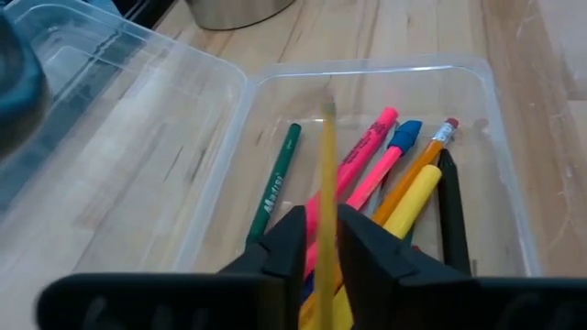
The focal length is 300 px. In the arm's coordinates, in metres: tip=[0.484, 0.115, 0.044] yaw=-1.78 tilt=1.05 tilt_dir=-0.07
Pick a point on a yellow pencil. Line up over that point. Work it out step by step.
Yellow pencil: at (328, 224)
Spot straight below the gripper: (337, 263)
Offset right in the picture ≈ 0.001 m
Offset up in the picture ≈ 0.006 m
Picture right, in the arm's axes = (cos(yaw), sin(yaw)) = (cos(-1.78), sin(-1.78)) = (-0.208, -0.978)
Picture up, in the arm's axes = (-sin(yaw), cos(yaw)) = (0.978, -0.208)
Move = offset right × picture right + offset up × picture up = 0.001 × (-0.208, -0.978) + 0.006 × (0.978, -0.208) = (0.006, -0.002) m
Goal = tip + move = (0.484, 0.115) + (0.006, -0.002) = (0.490, 0.113) m
Length of the move = √(0.006² + (-0.002)²) = 0.006 m
Lined up already (within 0.02 m)? 0.006 < 0.02, so yes
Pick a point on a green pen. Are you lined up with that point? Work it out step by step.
Green pen: at (268, 202)
Spot straight below the gripper: (337, 263)
Offset right in the picture ≈ -0.034 m
Offset up in the picture ≈ 0.034 m
Picture right, in the arm's axes = (cos(yaw), sin(yaw)) = (cos(-1.78), sin(-1.78)) = (-0.208, -0.978)
Picture up, in the arm's axes = (-sin(yaw), cos(yaw)) = (0.978, -0.208)
Move = offset right × picture right + offset up × picture up = -0.034 × (-0.208, -0.978) + 0.034 × (0.978, -0.208) = (0.040, 0.026) m
Goal = tip + move = (0.484, 0.115) + (0.040, 0.026) = (0.524, 0.141) m
Length of the move = √(0.040² + 0.026²) = 0.048 m
Lined up (within 0.02 m)? 0.048 ≥ 0.02, so no
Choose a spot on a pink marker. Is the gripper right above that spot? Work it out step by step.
Pink marker: at (402, 141)
Spot straight below the gripper: (337, 263)
Offset right in the picture ≈ 0.041 m
Offset up in the picture ≈ 0.056 m
Picture right, in the arm's axes = (cos(yaw), sin(yaw)) = (cos(-1.78), sin(-1.78)) = (-0.208, -0.978)
Picture up, in the arm's axes = (-sin(yaw), cos(yaw)) = (0.978, -0.208)
Move = offset right × picture right + offset up × picture up = 0.041 × (-0.208, -0.978) + 0.056 × (0.978, -0.208) = (0.046, -0.052) m
Goal = tip + move = (0.484, 0.115) + (0.046, -0.052) = (0.530, 0.063) m
Length of the move = √(0.046² + (-0.052)²) = 0.069 m
Lined up (within 0.02 m)? 0.069 ≥ 0.02, so no
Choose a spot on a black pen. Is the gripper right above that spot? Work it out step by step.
Black pen: at (455, 250)
Spot straight below the gripper: (337, 263)
Offset right in the picture ≈ 0.051 m
Offset up in the picture ≈ -0.001 m
Picture right, in the arm's axes = (cos(yaw), sin(yaw)) = (cos(-1.78), sin(-1.78)) = (-0.208, -0.978)
Picture up, in the arm's axes = (-sin(yaw), cos(yaw)) = (0.978, -0.208)
Move = offset right × picture right + offset up × picture up = 0.051 × (-0.208, -0.978) + (-0.001) × (0.978, -0.208) = (-0.012, -0.050) m
Goal = tip + move = (0.484, 0.115) + (-0.012, -0.050) = (0.472, 0.065) m
Length of the move = √((-0.012)² + (-0.050)²) = 0.051 m
Lined up (within 0.02 m)? 0.051 ≥ 0.02, so no
